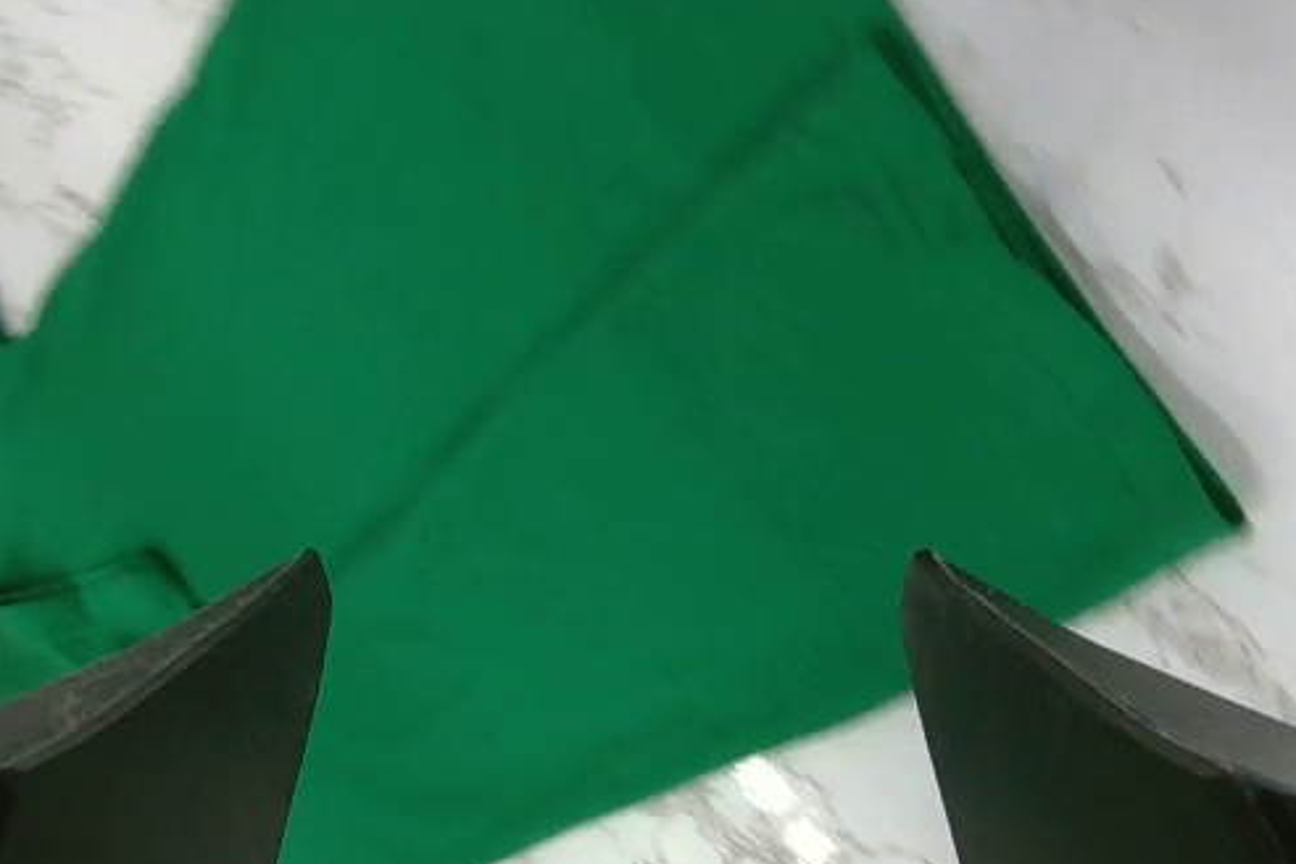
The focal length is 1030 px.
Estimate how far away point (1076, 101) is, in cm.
23.0
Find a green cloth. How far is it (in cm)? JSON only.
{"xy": [562, 267], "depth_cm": 30.6}
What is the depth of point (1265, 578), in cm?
24.2
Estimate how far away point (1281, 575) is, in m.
0.241
